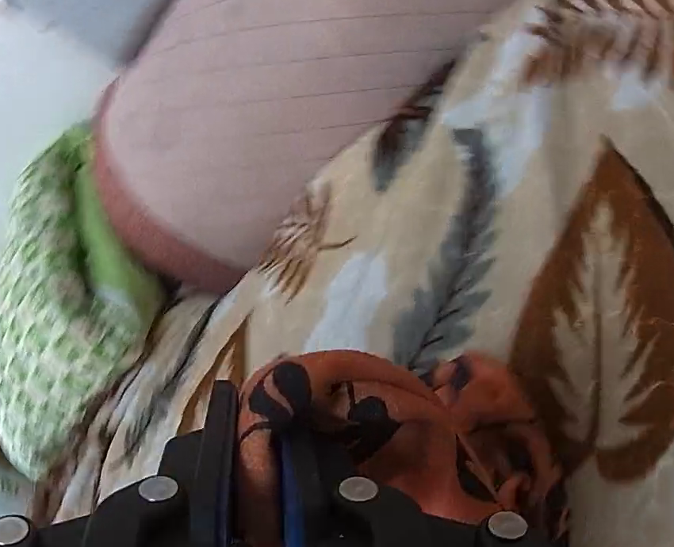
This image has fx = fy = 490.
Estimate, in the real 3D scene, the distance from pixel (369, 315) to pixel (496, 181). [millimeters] 122 millimeters
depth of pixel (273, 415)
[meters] 0.099 meters
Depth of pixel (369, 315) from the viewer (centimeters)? 33.1 centimeters
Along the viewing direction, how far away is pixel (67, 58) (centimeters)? 58.3 centimeters
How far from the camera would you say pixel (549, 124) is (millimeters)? 253 millimeters
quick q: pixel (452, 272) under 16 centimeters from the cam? No
